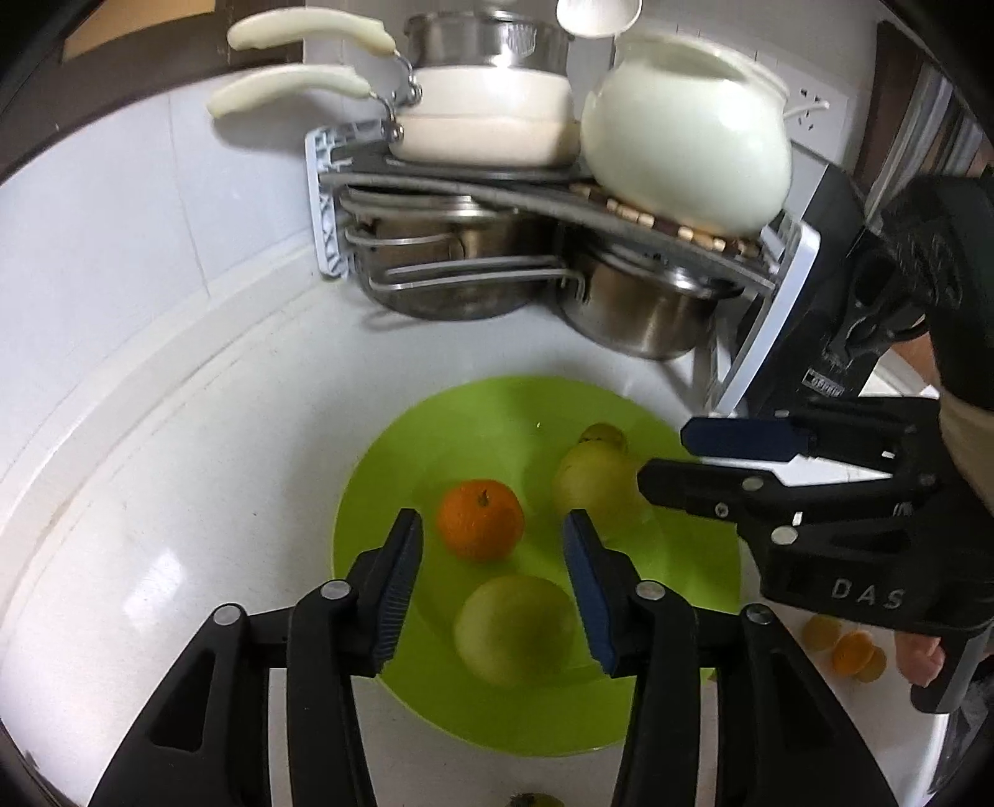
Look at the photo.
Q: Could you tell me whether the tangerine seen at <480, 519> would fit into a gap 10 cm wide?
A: Yes
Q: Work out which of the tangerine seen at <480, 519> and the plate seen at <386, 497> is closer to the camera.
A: In the comparison between the tangerine seen at <480, 519> and the plate seen at <386, 497>, the closer to the camera is the tangerine.
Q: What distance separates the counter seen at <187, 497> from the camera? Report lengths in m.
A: Seen from the camera, the counter seen at <187, 497> lies at a depth of 0.189 m.
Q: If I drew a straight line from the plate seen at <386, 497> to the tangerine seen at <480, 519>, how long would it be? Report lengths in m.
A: Straight-line distance, the plate seen at <386, 497> to the tangerine seen at <480, 519>: 0.058 m.
